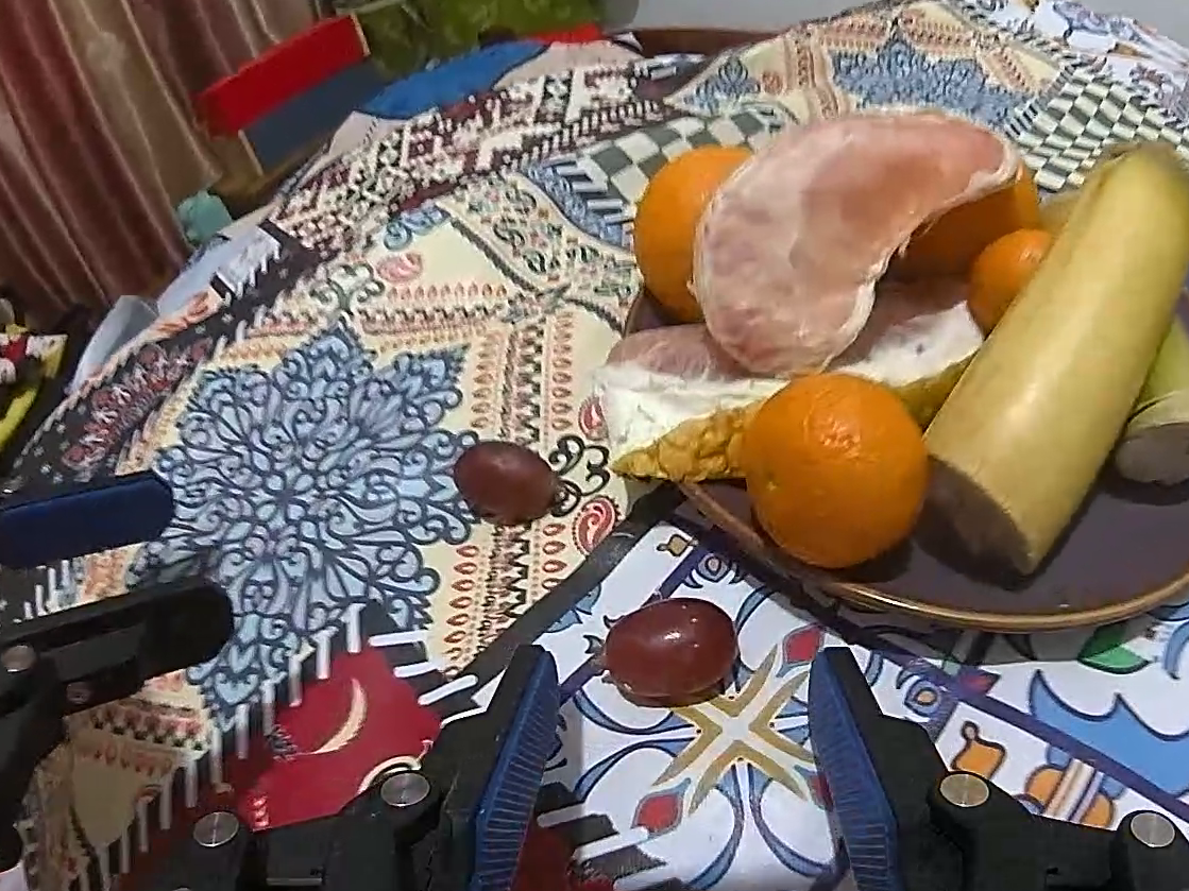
If y increases upward from the bottom of the image, is the y of the mandarin at (835, 457) minus the y of the peeled pomelo segment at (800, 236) negative or positive?
(a) negative (b) positive
-> (a)
Which side of the image centre has room free of the peeled pomelo segment, left or right?
(a) left (b) right
-> (a)
If you kept only the pixel columns with index below width / 2, would the peeled pomelo segment still be visible?
(a) no (b) yes
-> (a)
Poking the mandarin at (835, 457) so it moves toward the image's vertical centre line: left or right side?
(a) left (b) right
-> (b)
